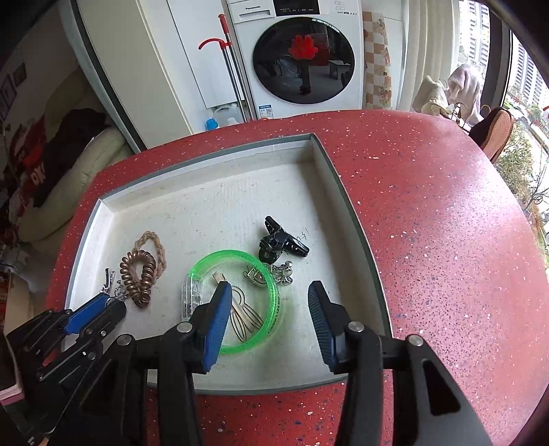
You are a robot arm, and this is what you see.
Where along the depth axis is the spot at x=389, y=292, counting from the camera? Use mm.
about 138 mm
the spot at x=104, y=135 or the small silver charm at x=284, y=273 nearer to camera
the small silver charm at x=284, y=273
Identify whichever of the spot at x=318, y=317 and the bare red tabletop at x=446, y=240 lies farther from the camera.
the bare red tabletop at x=446, y=240
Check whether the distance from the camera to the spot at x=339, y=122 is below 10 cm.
no
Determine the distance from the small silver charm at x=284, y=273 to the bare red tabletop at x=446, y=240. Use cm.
about 15.7 cm
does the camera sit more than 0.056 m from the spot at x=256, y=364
yes
